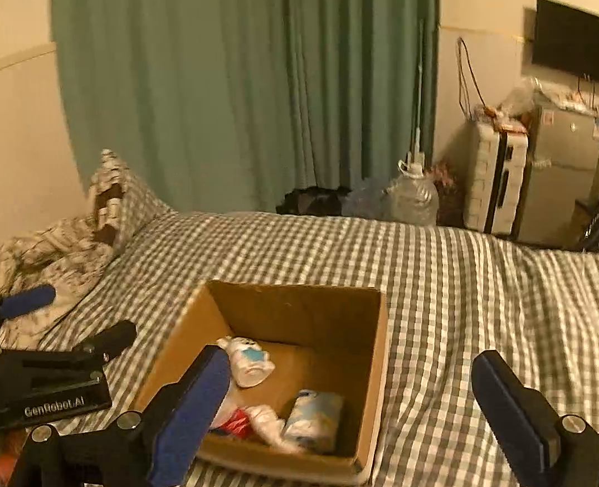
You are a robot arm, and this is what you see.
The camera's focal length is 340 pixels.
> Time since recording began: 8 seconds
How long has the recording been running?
8 seconds
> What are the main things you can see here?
An open box with a few items in it, a checked bedspread, green curtains, a large clear plastic bottle, a white suitcase, a small fridge and parts of the grippers.
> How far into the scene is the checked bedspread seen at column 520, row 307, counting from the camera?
426 millimeters.
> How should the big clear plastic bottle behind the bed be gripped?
Gently, so it doesn't get crushed.
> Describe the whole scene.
This looks like a bedroom, with a cardboard box holding a few packaged items resting on a black-and-white checked bed. Dark gripper parts reach in from the lower edges. Behind the bed are long green curtains, a clear plastic bottle, a pale suitcase and a fridge beneath a dark screen.
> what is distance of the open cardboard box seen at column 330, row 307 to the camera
381 millimeters.
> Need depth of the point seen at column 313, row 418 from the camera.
319 millimeters.
